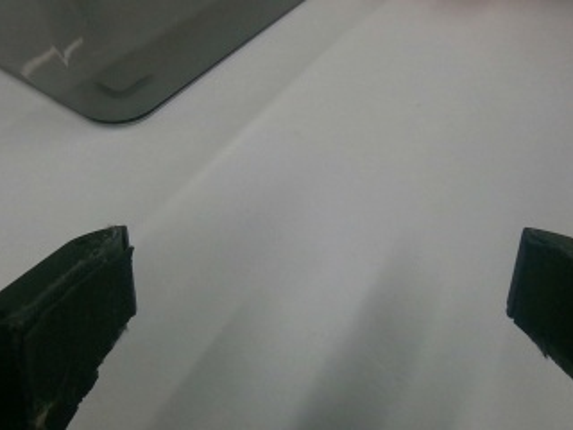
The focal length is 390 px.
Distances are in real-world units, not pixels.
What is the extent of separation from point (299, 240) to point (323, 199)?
0.024m

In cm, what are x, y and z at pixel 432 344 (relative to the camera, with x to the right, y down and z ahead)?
(5.2, 4.7, 13.9)

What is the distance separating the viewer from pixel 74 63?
20.0cm

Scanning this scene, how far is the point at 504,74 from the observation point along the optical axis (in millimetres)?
239

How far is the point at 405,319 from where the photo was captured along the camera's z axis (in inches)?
5.64

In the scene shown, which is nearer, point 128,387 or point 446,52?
point 128,387

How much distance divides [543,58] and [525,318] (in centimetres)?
23.8

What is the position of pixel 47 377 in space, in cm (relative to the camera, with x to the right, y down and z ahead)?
(-3.5, 2.4, 5.7)

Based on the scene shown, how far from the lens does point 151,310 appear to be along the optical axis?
0.136 m

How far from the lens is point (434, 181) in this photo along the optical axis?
7.19 inches

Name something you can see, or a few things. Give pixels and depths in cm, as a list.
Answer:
- box (108, 54): 20.7 cm

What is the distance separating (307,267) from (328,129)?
0.256 feet

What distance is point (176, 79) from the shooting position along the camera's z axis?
0.201 m

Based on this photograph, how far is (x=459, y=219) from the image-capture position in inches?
6.75

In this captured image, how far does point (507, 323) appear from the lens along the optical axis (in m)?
0.146

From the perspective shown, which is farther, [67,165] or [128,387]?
[67,165]

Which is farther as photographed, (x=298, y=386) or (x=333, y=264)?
(x=333, y=264)

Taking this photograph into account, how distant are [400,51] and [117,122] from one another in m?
0.172
